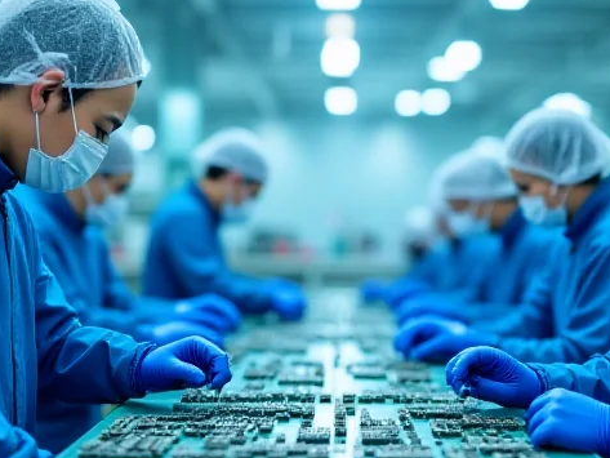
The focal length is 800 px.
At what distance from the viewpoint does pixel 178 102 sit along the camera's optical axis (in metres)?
7.88

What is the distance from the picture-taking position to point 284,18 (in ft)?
29.6

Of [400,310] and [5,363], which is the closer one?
[5,363]

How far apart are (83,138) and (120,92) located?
144 millimetres

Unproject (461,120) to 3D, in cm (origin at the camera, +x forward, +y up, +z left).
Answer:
(1487, 201, -290)

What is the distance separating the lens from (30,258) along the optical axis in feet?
7.02

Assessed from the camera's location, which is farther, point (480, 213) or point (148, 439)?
point (480, 213)

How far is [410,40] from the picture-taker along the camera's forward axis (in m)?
10.1

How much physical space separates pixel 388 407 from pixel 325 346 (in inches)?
53.0

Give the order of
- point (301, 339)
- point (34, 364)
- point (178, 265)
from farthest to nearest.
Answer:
point (178, 265) → point (301, 339) → point (34, 364)

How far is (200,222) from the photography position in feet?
15.3

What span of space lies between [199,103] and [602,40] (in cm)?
502

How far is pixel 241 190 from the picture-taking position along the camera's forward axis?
4.80 meters

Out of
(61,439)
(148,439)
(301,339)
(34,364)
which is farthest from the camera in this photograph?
(301,339)

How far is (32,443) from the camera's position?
5.22 feet

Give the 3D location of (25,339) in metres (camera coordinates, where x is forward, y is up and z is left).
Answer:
(1.97, -0.27, 0.67)

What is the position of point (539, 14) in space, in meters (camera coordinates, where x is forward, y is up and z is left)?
(8.87, 2.38, -2.61)

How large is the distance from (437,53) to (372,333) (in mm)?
6144

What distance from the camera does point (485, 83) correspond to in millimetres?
12290

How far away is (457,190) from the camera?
4997mm

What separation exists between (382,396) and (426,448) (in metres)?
0.61

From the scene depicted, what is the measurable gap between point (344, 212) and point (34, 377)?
42.4 ft

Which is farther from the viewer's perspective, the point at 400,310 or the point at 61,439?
the point at 400,310
